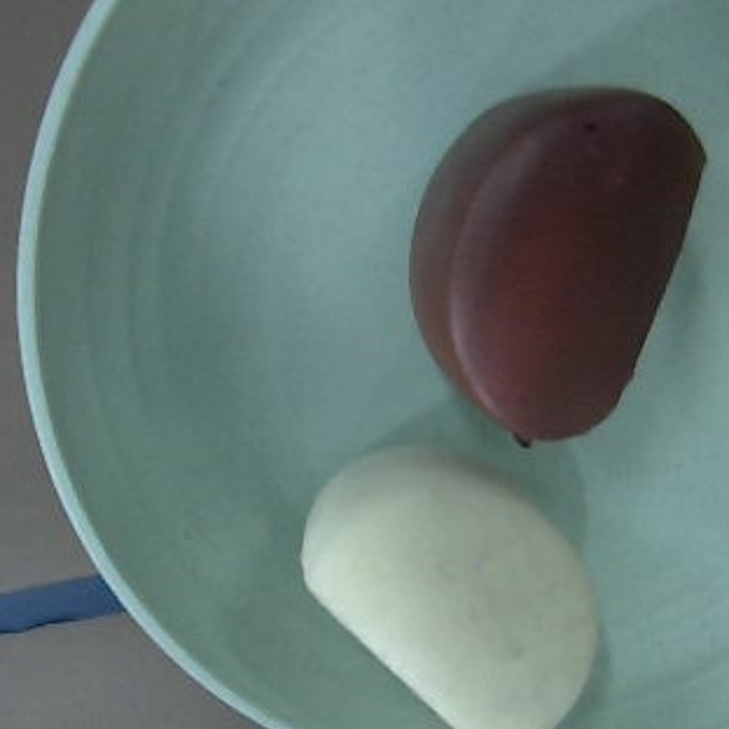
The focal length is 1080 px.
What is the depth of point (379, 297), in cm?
22.0
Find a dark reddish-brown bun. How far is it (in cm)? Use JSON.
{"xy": [547, 258], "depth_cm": 18.2}
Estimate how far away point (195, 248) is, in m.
0.211
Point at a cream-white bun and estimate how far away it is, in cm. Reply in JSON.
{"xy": [454, 592], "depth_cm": 20.1}
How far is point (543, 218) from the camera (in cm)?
18.1
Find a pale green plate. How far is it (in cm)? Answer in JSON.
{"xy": [211, 274], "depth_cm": 21.3}
